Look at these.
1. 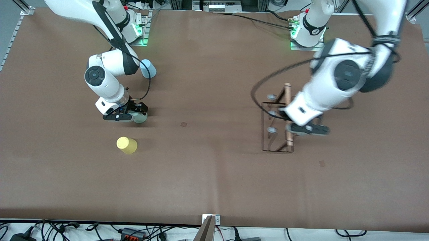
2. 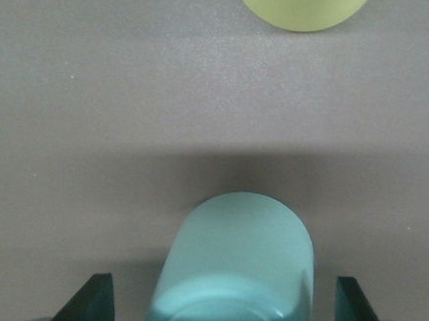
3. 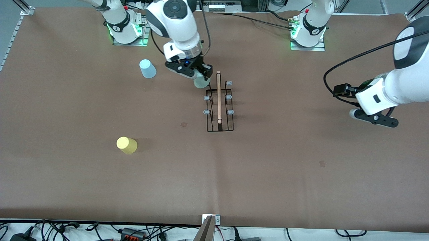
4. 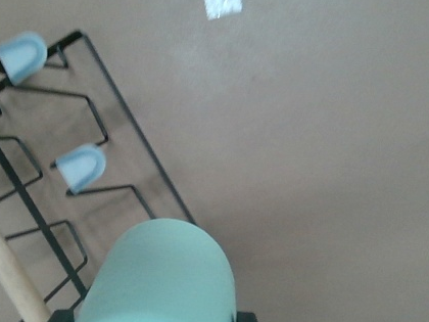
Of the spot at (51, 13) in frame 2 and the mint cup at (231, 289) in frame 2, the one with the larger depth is the spot at (51, 13) in frame 2.
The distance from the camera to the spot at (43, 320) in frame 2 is 0.206 m.
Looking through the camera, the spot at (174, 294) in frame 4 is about 0.123 m away.
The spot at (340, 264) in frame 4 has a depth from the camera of 0.357 m.
